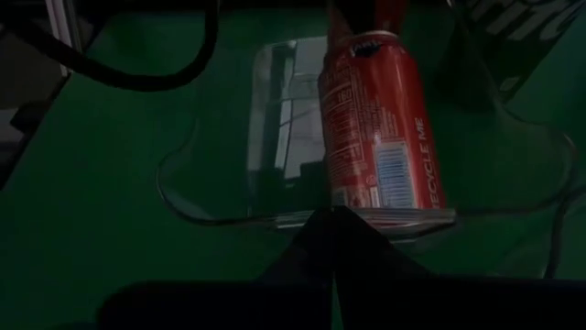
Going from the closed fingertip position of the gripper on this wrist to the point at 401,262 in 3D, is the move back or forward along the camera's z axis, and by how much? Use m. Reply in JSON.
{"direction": "back", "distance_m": 0.045}

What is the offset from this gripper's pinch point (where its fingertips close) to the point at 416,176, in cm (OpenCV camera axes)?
(4.5, -1.4, 2.8)

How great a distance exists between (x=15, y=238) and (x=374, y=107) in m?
0.29

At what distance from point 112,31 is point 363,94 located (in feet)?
1.20

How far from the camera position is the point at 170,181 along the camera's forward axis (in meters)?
0.25

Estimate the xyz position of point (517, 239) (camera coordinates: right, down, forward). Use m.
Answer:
(0.155, 0.050, 0.205)

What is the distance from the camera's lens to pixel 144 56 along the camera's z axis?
0.34 m

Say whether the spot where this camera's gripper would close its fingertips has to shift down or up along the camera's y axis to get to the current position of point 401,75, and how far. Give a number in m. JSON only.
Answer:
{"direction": "up", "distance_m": 0.065}

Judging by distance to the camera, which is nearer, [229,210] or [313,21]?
[229,210]

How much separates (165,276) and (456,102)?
28.0cm

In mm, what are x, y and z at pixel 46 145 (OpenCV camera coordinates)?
(-240, -21, 285)

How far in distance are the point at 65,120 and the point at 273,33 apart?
0.24 meters

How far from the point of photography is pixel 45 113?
1.008ft

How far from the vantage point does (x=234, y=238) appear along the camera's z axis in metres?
0.23

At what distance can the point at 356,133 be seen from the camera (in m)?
0.15

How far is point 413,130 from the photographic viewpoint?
0.14 m

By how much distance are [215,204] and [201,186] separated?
2.2cm

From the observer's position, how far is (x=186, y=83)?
0.31 meters

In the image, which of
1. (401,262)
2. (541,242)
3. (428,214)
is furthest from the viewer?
(541,242)

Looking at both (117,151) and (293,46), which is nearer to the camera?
(117,151)

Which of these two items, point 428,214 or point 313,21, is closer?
point 428,214

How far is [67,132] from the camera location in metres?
0.29

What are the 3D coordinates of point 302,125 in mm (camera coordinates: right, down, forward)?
(7, -38, 269)

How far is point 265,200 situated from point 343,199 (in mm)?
106

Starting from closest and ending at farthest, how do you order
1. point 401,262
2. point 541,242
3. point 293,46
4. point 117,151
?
point 401,262
point 541,242
point 117,151
point 293,46

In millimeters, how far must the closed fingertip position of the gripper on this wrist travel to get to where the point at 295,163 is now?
143

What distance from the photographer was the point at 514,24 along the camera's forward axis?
196 millimetres
